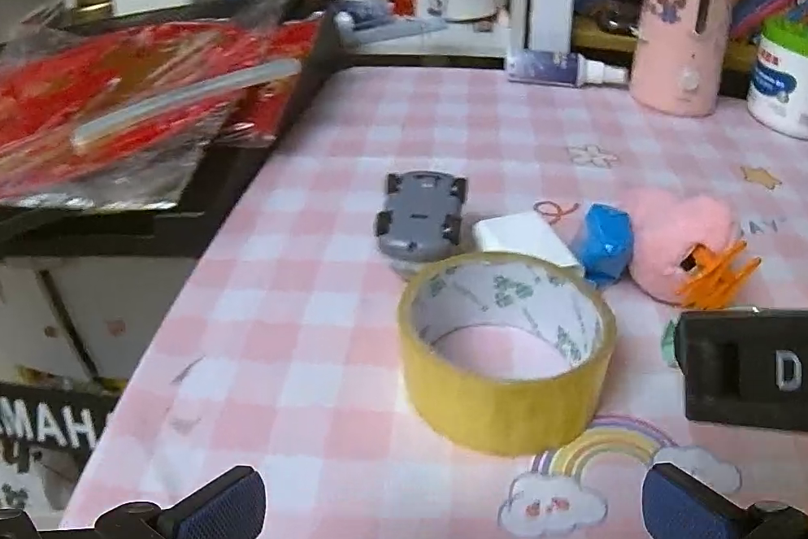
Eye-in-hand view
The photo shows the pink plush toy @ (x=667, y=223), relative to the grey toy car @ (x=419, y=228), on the right.
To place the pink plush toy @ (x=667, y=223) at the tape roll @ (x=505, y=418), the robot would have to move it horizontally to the left in the image.
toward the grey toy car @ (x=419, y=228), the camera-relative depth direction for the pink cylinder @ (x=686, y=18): closer
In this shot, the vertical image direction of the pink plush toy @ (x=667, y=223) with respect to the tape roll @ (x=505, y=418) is up.
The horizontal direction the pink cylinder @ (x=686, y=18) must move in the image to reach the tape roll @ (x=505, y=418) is left.
